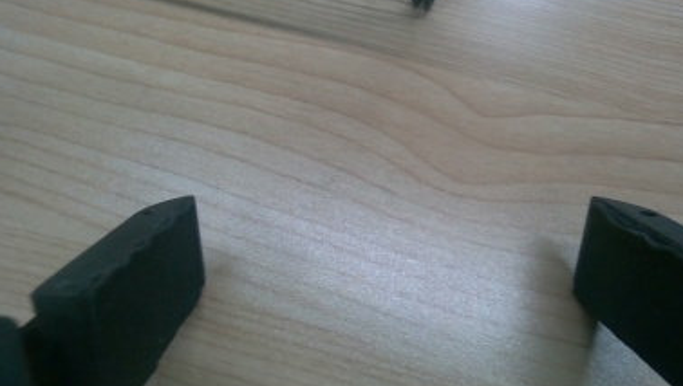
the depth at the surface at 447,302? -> 9.5 centimeters
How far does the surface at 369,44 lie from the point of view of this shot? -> 13.3 centimeters
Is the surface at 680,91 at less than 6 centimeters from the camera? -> No
